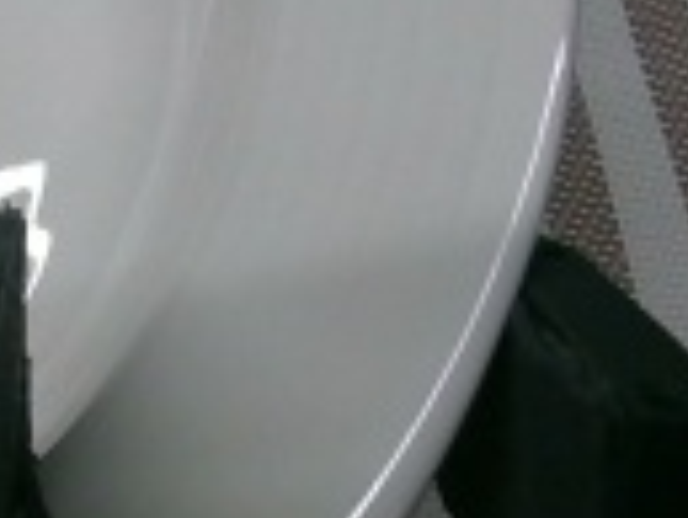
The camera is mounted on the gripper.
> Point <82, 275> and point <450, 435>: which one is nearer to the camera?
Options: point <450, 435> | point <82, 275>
point <450, 435>
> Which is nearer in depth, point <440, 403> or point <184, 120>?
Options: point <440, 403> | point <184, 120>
point <440, 403>
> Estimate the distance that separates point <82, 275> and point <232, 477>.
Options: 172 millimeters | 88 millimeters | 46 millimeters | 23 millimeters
46 millimeters
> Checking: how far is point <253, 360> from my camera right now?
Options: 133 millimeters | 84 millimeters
84 millimeters
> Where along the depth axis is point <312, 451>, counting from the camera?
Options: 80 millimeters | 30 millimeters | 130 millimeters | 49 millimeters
80 millimeters
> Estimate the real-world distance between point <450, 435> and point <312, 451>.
9 millimeters.
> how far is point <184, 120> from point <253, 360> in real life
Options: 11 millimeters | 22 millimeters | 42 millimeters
42 millimeters
